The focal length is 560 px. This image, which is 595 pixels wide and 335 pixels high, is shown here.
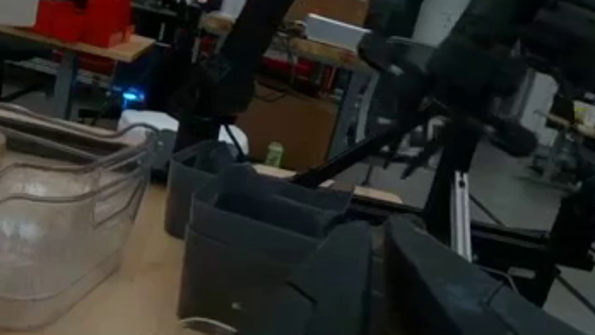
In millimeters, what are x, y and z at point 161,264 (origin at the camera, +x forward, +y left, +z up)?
(526, 126, -90)

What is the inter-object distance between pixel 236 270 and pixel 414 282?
0.36 meters

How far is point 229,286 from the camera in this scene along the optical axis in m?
0.43

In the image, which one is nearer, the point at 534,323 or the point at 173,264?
the point at 534,323

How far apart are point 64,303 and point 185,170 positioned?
207 mm

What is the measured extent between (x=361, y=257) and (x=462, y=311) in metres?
0.02

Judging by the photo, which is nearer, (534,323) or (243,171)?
(534,323)

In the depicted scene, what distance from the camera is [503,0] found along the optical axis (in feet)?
1.55

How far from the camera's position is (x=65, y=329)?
40.2cm

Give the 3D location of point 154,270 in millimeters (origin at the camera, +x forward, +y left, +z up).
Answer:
(513, 128, -93)

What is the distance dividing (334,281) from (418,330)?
1.7cm

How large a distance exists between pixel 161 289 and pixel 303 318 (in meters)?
0.45

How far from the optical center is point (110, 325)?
1.375 feet

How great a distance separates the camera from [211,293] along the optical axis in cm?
44.3

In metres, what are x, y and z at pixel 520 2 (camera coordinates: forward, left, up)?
(0.467, -0.195, 0.144)

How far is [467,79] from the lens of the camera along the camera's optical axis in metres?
0.47

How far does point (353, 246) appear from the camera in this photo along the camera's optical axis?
0.09 metres

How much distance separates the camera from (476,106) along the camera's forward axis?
478mm

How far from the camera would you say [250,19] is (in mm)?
671

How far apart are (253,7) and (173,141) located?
0.22 m
